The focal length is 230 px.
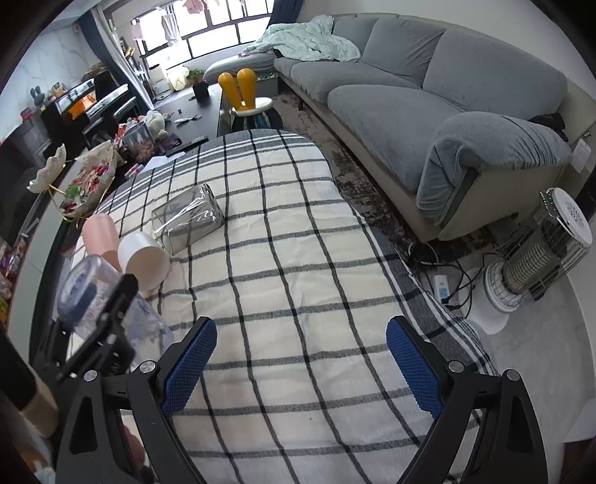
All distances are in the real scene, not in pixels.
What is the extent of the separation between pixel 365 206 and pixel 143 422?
3.304 feet

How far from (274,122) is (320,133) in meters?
0.311

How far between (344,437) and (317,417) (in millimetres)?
33

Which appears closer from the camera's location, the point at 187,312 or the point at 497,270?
the point at 187,312

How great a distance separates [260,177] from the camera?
1.196ft

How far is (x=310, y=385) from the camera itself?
0.650 ft

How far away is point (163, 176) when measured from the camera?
41.1 centimetres

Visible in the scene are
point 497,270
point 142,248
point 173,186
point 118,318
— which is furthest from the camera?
point 497,270

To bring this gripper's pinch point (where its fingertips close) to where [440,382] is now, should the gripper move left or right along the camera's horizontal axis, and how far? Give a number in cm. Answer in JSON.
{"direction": "right", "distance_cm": 4.7}

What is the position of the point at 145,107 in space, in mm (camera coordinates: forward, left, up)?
(2059, 2102, 2011)

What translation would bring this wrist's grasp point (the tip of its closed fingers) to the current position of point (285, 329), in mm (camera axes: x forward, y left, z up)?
(104, 18, -40)

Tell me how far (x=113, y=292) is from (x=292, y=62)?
188.9cm

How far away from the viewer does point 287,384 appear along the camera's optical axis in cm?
20.2

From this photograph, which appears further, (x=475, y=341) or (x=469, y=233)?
(x=469, y=233)

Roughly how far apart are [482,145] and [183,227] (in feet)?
1.675

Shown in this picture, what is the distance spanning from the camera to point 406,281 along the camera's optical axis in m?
0.246

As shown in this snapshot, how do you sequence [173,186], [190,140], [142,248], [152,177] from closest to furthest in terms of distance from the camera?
[142,248], [173,186], [152,177], [190,140]

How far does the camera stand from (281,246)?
289 millimetres

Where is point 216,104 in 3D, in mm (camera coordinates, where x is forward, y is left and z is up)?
(901, 421, 758)

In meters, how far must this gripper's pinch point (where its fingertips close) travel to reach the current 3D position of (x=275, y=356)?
0.114

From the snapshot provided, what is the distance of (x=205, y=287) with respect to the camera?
0.877 feet

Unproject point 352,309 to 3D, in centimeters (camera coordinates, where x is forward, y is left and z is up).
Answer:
(23.7, -5.5, -5.7)

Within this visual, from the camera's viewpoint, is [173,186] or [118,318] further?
[173,186]

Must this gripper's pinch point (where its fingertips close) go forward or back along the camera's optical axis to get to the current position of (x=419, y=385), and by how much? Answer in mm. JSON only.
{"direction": "back", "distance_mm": 59}

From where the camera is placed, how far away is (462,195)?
407 mm

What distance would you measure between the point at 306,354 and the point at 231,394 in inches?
3.56

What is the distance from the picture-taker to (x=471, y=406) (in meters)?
0.045
